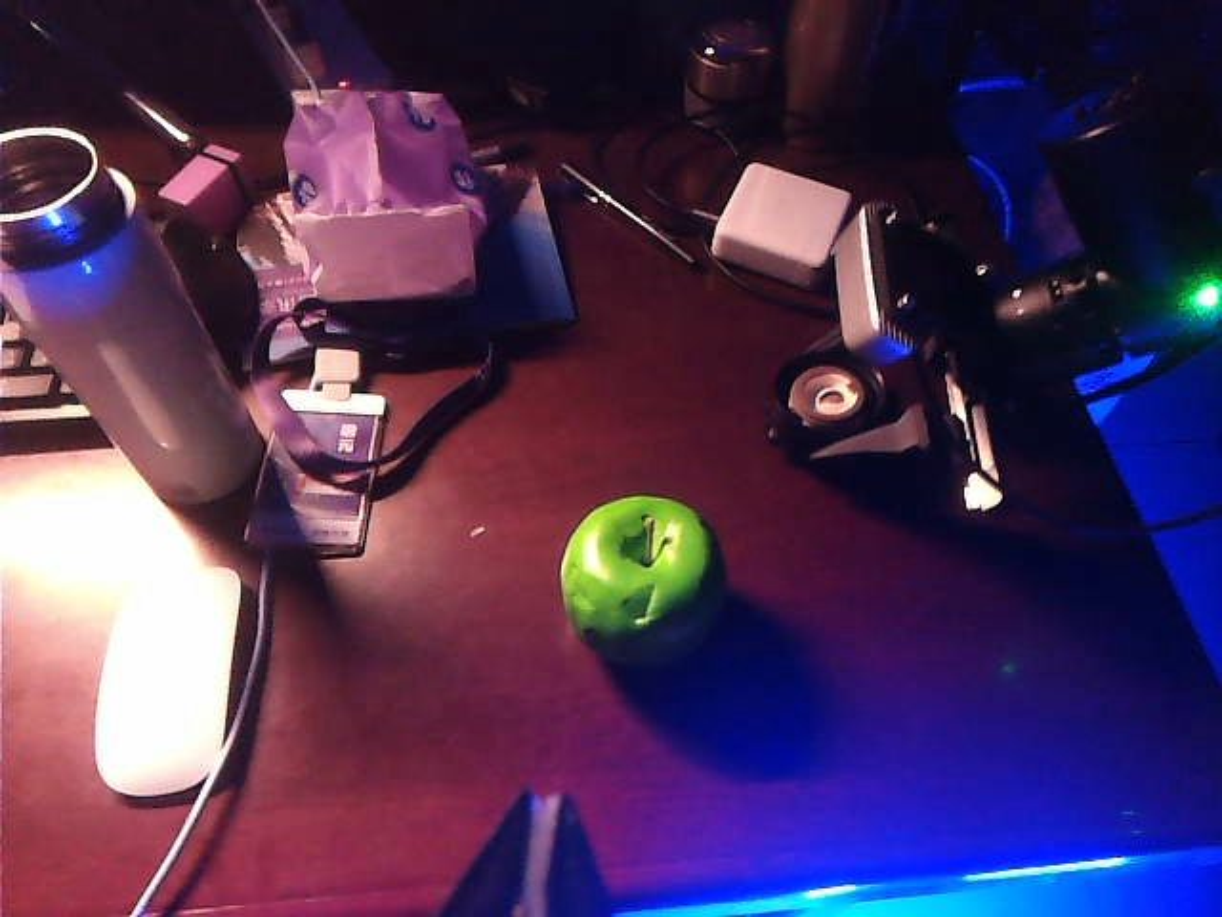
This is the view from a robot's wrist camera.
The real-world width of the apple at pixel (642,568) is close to 77 mm.
